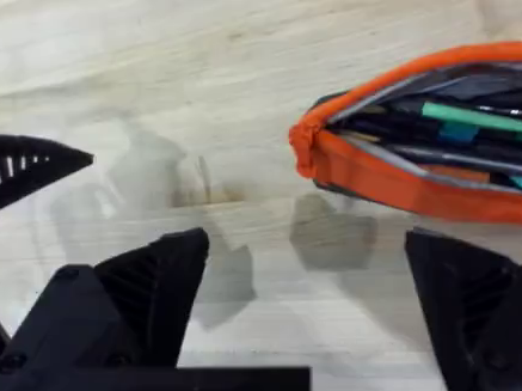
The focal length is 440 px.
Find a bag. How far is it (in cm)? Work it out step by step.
Position in the image: (483, 135)
Edges: (468, 220), (478, 46)
Size in the image = √((478 − 468)² + (220 − 46)²) = 174 px
Real size ≈ 10.6 cm
Distance = focal length × real size ÷ size in the image = 440 × 10.6 ÷ 174 = 26.8 cm
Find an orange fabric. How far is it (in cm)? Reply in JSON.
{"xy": [331, 162], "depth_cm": 29.2}
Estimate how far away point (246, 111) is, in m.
0.387
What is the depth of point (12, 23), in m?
0.455
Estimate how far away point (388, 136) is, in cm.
31.2
